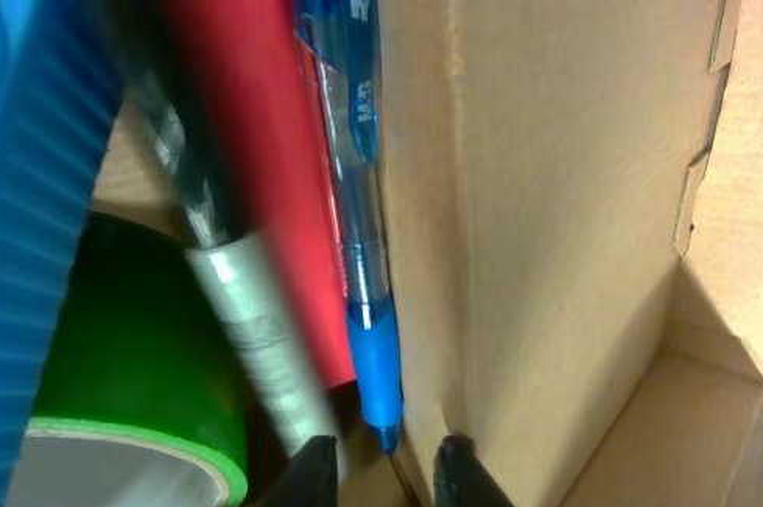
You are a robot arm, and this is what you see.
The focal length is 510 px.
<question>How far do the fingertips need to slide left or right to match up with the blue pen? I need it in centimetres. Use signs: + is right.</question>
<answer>-0.8</answer>
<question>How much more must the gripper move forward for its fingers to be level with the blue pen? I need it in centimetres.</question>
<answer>1.4</answer>
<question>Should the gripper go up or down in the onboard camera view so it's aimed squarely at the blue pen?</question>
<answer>up</answer>
